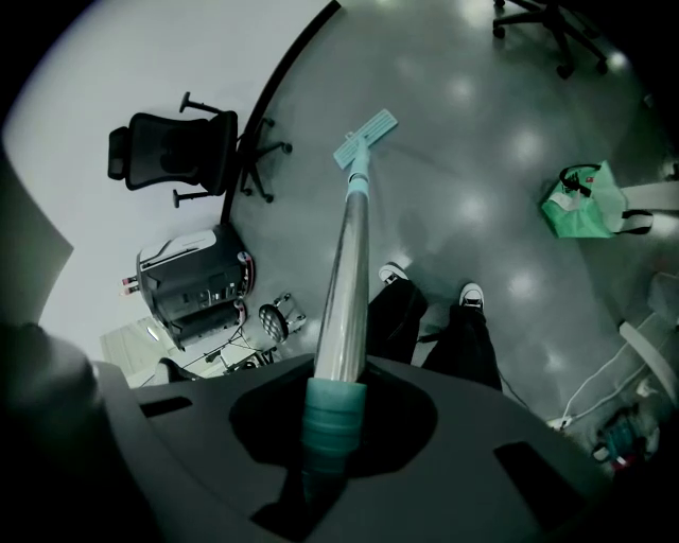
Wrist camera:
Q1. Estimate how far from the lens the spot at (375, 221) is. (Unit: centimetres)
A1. That's 77.5 cm.

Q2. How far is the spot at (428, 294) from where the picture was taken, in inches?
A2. 28.3 in from the camera.

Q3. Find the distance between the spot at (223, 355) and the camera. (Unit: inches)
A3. About 96.9 in.

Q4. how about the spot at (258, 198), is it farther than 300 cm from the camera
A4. Nope

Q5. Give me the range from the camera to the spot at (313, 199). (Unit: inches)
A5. It's about 37.4 in away.

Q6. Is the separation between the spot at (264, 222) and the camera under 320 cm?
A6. Yep

